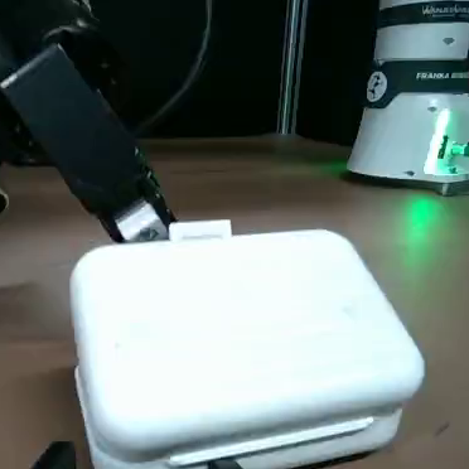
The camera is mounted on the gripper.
The gap from the gripper tips to the small white medicine box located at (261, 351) is around 52 mm.
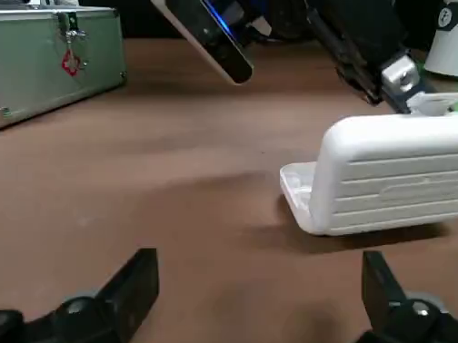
The gap from the gripper tips to the metal case located at (54, 54) is around 413 mm.
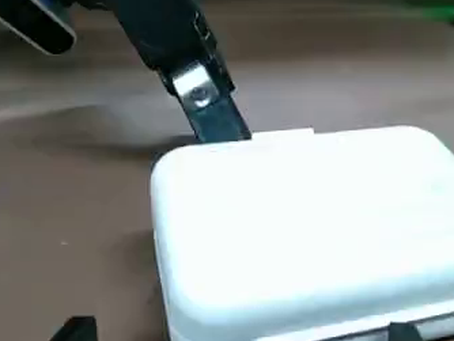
The gap from the gripper tips to the box located at (302, 241) is around 34 mm.
